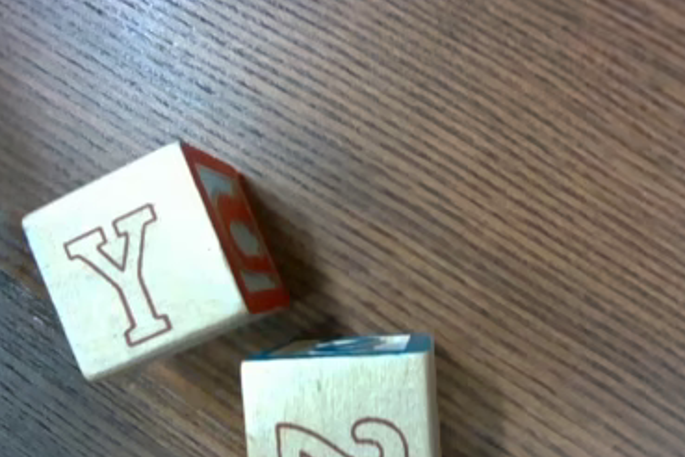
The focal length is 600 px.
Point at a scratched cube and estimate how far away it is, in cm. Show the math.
Position in the image: (153, 259)
Endpoints: (118, 170), (189, 344)
Apparent size = √((189 − 118)² + (344 − 170)²) = 188 px
Physical size ≈ 2.9 cm
Distance = focal length × physical size / apparent size = 600 × 2.9 / 188 = 9.3 cm
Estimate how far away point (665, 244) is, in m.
0.110
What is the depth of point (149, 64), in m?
0.123
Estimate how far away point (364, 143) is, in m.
0.118
